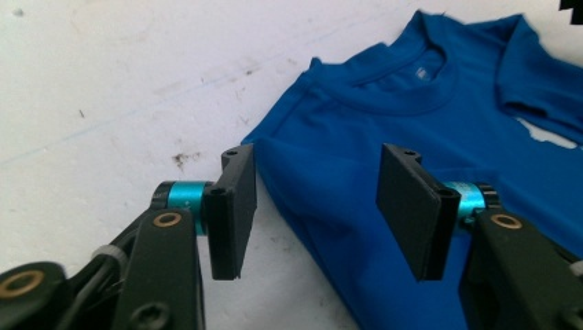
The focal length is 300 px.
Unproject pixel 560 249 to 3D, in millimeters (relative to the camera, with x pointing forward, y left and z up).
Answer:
(63, -57, -18)

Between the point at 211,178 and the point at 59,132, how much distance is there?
0.078 metres

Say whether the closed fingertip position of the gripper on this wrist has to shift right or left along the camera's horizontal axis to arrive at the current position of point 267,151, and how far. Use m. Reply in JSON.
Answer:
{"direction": "left", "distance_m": 0.020}

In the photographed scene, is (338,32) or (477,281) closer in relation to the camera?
(477,281)

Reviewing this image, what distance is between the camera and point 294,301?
0.391 ft

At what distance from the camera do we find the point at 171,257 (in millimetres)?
58

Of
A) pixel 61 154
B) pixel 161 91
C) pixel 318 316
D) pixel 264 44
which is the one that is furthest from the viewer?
pixel 264 44

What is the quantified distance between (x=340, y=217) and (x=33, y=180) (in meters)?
0.134

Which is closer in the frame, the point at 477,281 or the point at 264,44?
the point at 477,281

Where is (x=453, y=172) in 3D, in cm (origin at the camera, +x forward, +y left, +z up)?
(16.8, -9.1, -0.4)

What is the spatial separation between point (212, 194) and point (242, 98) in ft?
0.372

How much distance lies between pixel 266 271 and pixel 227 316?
2.2cm

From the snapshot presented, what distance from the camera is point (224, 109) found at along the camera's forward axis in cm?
17.1

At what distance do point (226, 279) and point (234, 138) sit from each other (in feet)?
0.303

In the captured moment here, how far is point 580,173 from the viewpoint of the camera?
0.186 meters

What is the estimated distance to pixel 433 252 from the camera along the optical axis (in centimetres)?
7.8

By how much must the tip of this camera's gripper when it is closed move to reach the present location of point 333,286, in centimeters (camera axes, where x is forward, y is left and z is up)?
(1.3, -0.8, -4.9)

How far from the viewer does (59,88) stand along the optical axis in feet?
0.526

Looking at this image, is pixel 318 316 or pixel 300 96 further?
pixel 300 96

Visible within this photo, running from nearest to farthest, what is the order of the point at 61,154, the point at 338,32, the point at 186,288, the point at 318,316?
the point at 186,288
the point at 318,316
the point at 61,154
the point at 338,32

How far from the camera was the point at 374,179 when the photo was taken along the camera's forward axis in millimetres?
156

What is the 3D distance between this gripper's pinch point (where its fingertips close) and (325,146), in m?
0.055

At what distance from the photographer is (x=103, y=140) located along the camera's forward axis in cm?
14.7

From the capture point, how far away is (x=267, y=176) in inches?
5.34

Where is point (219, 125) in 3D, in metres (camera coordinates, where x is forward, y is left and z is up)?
(0.163, 0.040, 0.022)

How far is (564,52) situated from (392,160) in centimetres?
30.1

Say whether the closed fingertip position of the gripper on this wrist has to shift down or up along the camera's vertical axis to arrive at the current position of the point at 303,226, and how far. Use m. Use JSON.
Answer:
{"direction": "down", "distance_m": 0.025}
